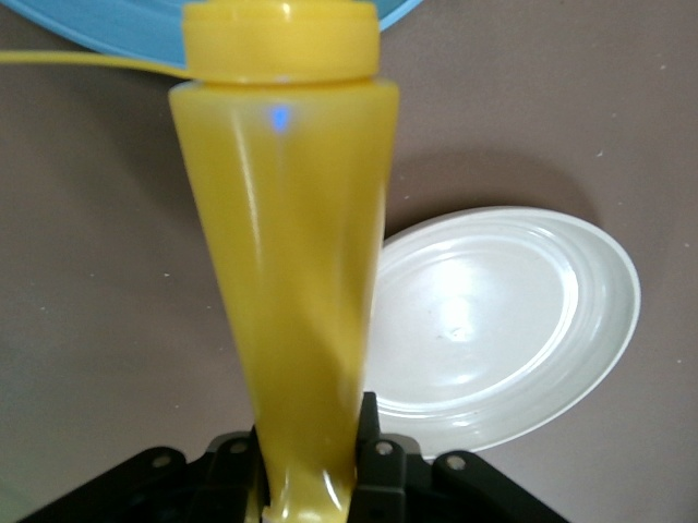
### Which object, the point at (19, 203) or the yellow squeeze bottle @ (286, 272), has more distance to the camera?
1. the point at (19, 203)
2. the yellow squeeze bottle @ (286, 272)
1

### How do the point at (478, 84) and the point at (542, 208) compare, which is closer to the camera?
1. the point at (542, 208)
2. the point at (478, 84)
2

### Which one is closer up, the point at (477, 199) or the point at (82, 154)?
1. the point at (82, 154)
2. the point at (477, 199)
1

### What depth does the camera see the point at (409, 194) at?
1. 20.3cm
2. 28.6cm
1

